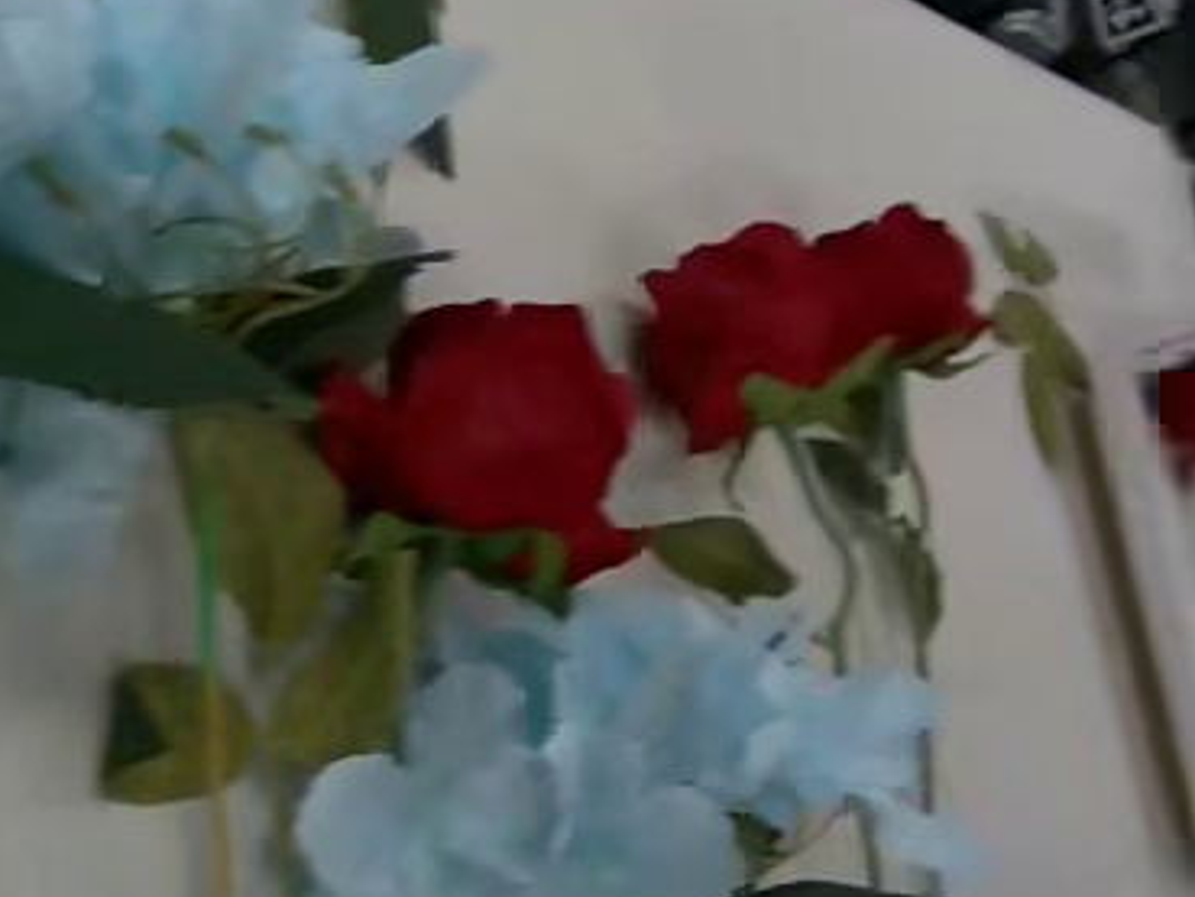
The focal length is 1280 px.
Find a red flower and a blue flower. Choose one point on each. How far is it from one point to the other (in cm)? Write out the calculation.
Red flower: at (490, 419), depth ≈ 30.7 cm
Blue flower: at (144, 82), depth ≈ 23.7 cm
Gap across the image ≈ 9.3 cm
Depth gap = 30.7 - 23.7 = 7.0 cm
Total distance = √(gap across the image² + depth gap²) = √(9.3² + 7.0²) = 11.6 cm
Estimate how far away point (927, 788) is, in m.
0.540
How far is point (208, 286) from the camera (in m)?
0.270
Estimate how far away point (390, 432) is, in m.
0.310
